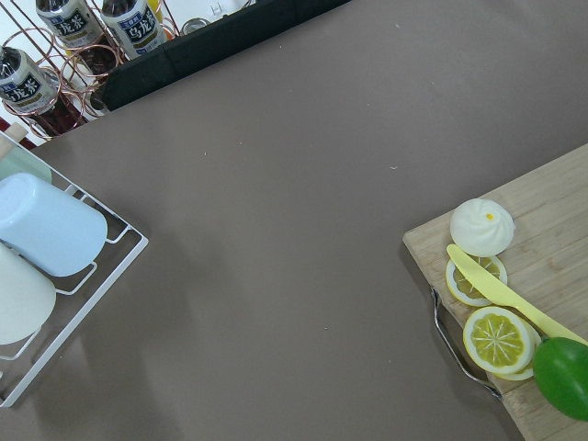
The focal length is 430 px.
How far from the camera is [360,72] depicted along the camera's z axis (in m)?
0.56

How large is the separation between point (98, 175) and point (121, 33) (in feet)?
0.63

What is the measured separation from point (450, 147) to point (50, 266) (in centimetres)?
44.0

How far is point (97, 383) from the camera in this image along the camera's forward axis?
1.444 ft

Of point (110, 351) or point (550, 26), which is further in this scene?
point (550, 26)

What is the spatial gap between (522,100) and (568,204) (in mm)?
144

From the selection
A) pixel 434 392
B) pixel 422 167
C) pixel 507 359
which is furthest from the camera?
pixel 422 167

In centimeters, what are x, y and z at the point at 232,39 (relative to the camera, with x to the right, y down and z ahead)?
(-8.3, -24.8, 57.8)

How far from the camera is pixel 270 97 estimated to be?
557mm

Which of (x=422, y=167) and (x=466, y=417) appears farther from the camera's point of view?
(x=422, y=167)

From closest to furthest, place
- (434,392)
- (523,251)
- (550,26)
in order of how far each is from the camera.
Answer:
(434,392), (523,251), (550,26)

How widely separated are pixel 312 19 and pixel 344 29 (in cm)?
4.9

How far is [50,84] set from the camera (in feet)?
1.90

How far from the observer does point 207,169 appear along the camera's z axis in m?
0.53

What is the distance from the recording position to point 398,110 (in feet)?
1.72

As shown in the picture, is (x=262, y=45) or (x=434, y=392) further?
(x=262, y=45)

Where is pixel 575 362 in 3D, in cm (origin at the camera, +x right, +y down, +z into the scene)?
(22.2, 11.0, 33.6)

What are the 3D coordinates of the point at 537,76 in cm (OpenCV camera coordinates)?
(29.5, -17.8, 51.9)

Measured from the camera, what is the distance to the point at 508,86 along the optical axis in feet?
1.70

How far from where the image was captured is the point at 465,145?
1.624 feet

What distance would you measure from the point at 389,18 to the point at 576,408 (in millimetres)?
501

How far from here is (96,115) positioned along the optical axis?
2.049 feet

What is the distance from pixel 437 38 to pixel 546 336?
39.0 cm
